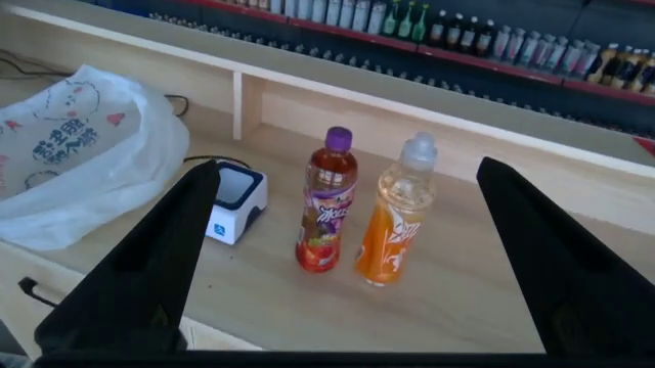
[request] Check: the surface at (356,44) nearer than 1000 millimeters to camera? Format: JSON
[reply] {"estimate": false}
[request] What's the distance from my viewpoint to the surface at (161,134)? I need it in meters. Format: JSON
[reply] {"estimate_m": 0.499}
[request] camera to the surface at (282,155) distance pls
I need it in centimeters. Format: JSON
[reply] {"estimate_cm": 66.3}
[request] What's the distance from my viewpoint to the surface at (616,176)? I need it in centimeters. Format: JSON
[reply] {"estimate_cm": 58.5}
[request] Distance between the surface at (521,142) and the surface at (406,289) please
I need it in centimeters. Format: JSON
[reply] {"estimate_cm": 30.3}
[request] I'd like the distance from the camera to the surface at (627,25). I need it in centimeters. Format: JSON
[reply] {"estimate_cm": 158.2}
